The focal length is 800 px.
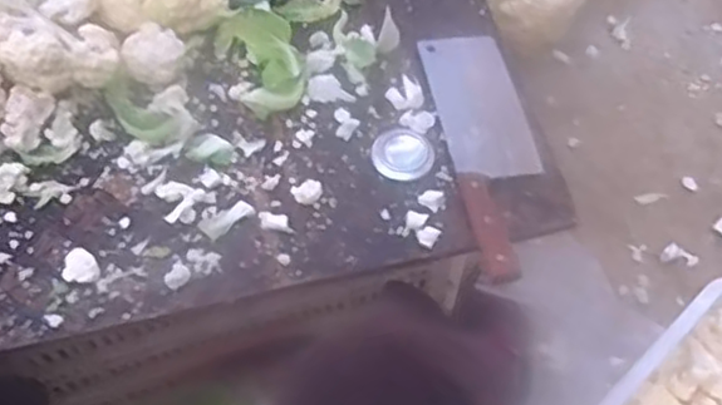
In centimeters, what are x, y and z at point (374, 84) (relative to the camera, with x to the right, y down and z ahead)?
(1.6, -12.7, 86.4)

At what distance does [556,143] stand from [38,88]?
0.705 m

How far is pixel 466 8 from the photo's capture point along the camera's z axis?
93.0cm

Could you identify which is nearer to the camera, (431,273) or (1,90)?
(1,90)

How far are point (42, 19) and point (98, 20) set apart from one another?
0.051 metres

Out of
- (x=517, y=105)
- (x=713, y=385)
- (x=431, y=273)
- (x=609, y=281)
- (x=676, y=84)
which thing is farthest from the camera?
(x=676, y=84)

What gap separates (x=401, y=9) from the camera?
3.030ft

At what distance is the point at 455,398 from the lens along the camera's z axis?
0.510 meters

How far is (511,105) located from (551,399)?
1.172 ft

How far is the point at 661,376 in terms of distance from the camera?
766 millimetres

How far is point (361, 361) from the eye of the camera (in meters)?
0.508

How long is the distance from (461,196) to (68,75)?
39.7 centimetres

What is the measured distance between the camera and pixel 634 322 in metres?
0.984

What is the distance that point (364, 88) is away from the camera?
862 millimetres

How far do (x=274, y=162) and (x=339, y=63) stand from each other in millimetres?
145

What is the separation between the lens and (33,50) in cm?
76.3

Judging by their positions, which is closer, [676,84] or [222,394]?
[222,394]

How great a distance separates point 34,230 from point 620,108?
2.860 feet

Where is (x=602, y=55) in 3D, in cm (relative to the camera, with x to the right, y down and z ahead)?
(39.8, -24.3, 129.7)

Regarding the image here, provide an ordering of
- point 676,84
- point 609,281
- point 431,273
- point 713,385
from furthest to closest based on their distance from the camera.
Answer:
point 676,84
point 609,281
point 431,273
point 713,385

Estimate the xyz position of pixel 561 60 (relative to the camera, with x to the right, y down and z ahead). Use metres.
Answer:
(0.327, -0.231, 1.284)

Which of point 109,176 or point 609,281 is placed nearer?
point 109,176

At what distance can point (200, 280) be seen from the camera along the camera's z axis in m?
0.740
